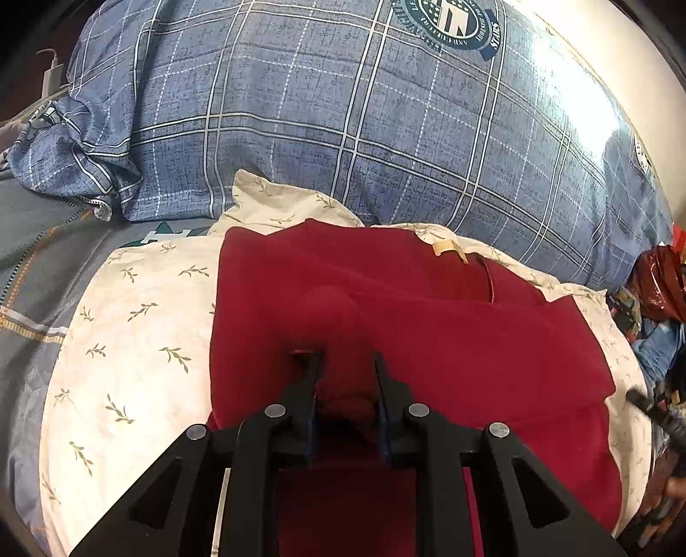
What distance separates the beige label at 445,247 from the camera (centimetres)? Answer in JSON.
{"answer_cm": 28.5}

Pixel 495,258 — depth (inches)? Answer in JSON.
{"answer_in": 12.6}

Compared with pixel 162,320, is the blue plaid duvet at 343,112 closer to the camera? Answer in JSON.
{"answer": false}

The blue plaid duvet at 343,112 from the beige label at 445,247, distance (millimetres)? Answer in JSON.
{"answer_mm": 189}

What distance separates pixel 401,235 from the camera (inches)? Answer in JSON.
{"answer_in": 10.9}

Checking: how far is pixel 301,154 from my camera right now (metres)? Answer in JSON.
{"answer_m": 0.259}

